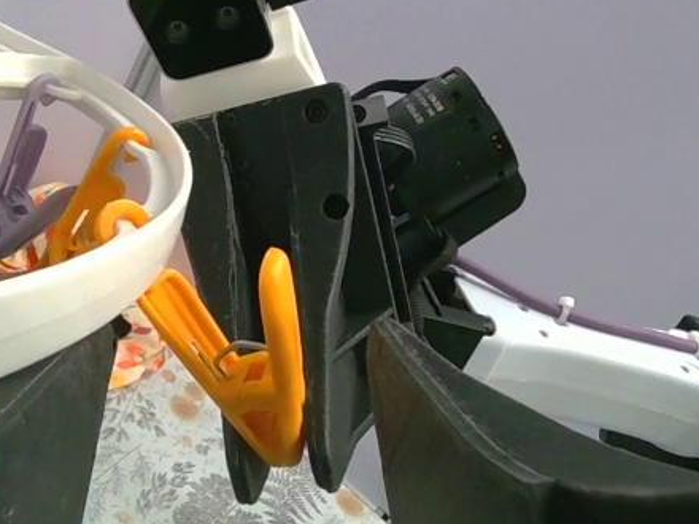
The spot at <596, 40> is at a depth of 76 cm.
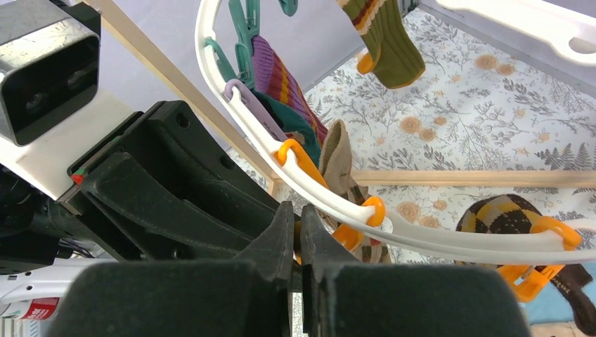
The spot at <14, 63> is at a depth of 10 cm.
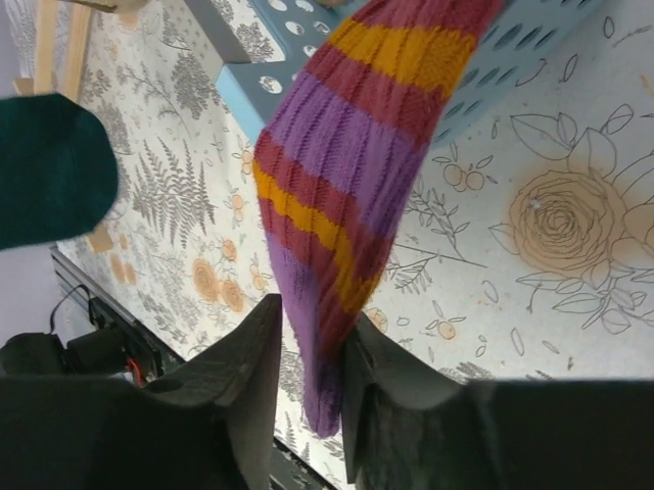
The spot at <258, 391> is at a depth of 9 cm.
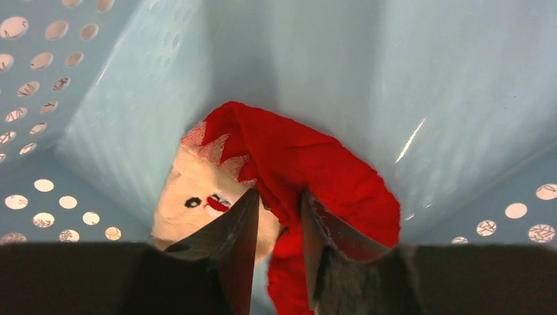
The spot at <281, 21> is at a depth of 13 cm.
